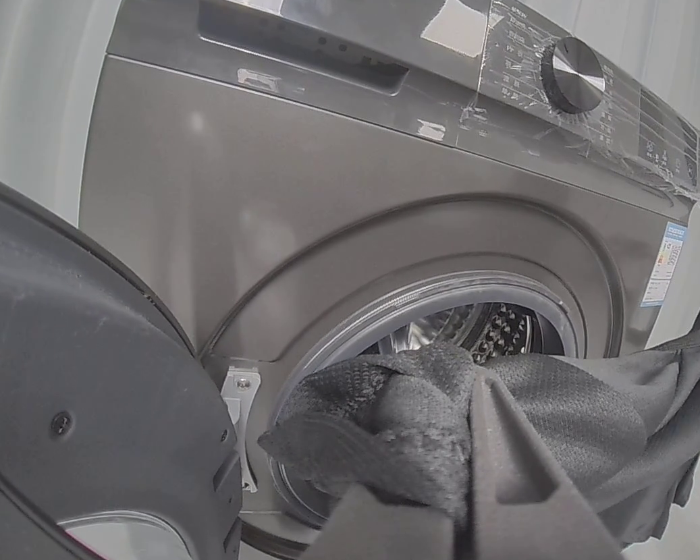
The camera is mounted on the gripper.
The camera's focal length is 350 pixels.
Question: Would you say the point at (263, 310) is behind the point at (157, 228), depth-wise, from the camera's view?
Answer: Yes.

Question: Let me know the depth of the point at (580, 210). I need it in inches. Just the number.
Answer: 10.0

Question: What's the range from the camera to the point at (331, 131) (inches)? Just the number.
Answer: 7.6

